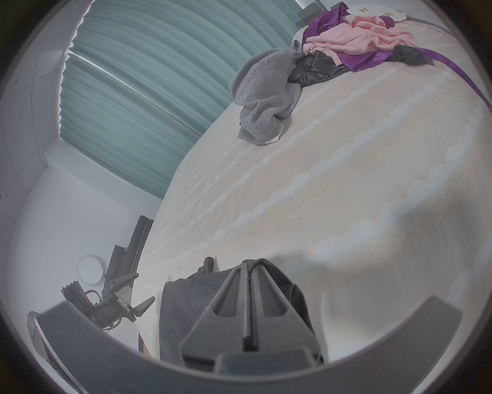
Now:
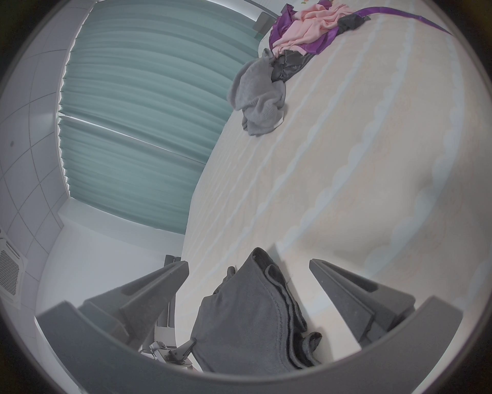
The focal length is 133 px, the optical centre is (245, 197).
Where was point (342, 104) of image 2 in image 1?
[351, 165]
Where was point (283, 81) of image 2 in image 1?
[300, 86]
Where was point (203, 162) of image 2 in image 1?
[198, 133]
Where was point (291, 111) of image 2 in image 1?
[291, 132]
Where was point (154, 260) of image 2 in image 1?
[129, 218]
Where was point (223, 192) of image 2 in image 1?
[199, 185]
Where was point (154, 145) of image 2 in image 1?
[153, 102]
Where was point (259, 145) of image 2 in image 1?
[244, 155]
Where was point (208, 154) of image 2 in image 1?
[205, 129]
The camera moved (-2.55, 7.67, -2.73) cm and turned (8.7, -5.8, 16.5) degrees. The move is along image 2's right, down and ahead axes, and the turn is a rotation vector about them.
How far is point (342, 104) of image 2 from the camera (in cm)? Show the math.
In image 1: (351, 165)
Lens distortion: too large to triangulate
Depth by eye ≈ 12.6 cm
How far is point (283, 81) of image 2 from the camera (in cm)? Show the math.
In image 1: (300, 86)
Lens distortion: too large to triangulate
Depth by eye ≈ 29.4 cm
